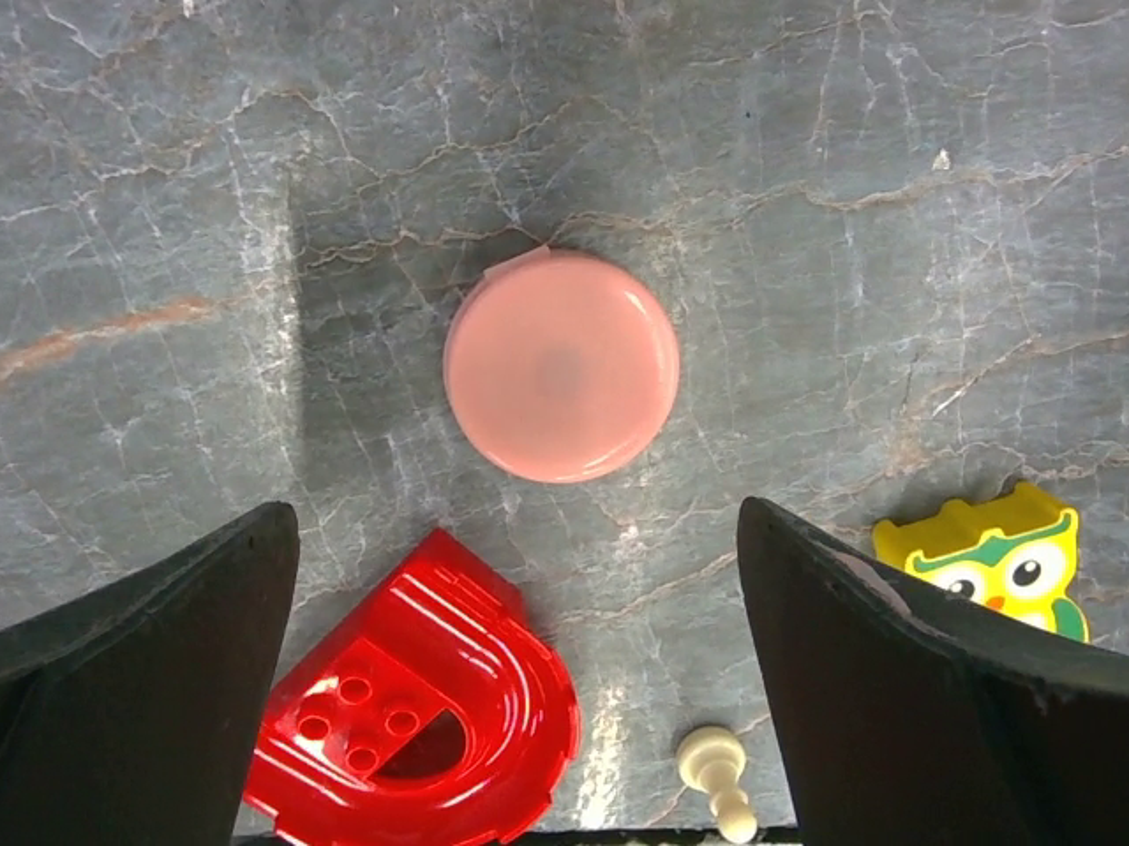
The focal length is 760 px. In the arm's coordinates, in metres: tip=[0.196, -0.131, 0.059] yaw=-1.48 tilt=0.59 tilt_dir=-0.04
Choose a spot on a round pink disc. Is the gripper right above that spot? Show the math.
Round pink disc: pixel (560, 353)
Where the gripper would land: (501, 462)
Error right in the image: about 0.013 m
Error up in the image: about 0.026 m
Image right, in the arm's axes = (cos(yaw), sin(yaw)) = (cos(-1.48), sin(-1.48)) = (0.091, -0.996)
Image up, in the arm's axes = (-sin(yaw), cos(yaw)) = (0.996, 0.091)
Move = error right * image right + error up * image up = 0.013 * (0.091, -0.996) + 0.026 * (0.996, 0.091) = (0.027, -0.011) m
New position = tip + move = (0.196, -0.131) + (0.027, -0.011) = (0.223, -0.142) m
Length of the move = sqrt(0.027^2 + (-0.011)^2) = 0.029 m
Lined up (within 0.02 m)? 0.029 >= 0.02, so no
